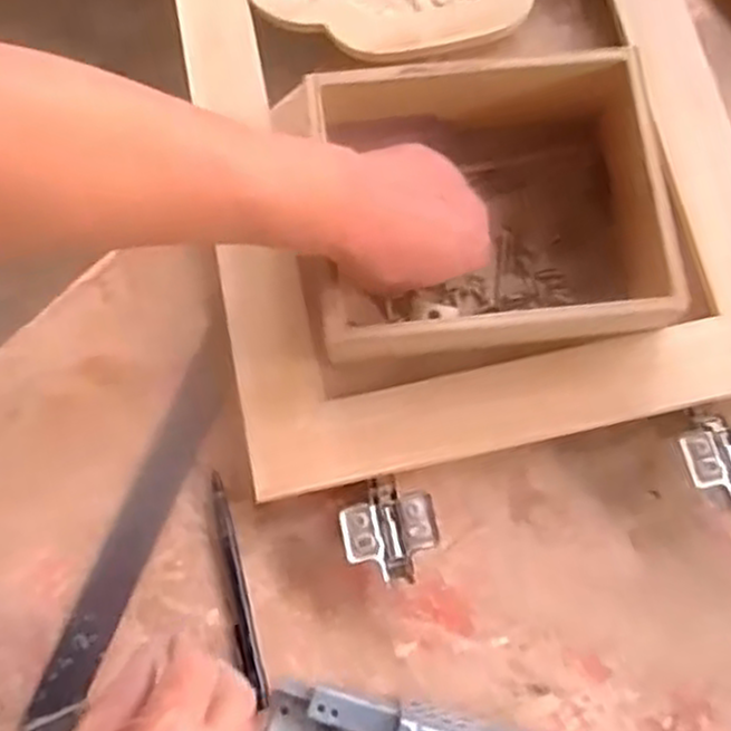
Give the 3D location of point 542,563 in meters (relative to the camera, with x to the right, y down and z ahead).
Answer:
(0.111, 0.122, 0.539)

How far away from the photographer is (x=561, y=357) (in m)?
0.52

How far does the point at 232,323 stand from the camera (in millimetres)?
536

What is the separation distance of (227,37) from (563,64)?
0.25 metres

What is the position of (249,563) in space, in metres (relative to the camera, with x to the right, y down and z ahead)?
(-0.071, 0.121, 0.544)

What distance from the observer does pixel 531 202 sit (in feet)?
1.86

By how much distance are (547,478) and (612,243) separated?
6.37 inches

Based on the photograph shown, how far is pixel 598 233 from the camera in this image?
56.2cm

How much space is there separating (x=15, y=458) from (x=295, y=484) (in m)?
0.19

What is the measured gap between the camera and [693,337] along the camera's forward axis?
518 millimetres

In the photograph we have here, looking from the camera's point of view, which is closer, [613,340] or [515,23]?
[613,340]

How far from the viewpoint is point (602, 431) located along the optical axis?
1.779 feet

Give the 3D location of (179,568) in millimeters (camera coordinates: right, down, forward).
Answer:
(-115, 124, 546)

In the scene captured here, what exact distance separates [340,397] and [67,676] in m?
0.23

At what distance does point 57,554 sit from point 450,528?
24.4cm

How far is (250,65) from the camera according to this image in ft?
1.96

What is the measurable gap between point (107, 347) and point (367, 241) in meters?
0.22

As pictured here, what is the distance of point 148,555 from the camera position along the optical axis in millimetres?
545

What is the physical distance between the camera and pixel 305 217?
1.339 ft
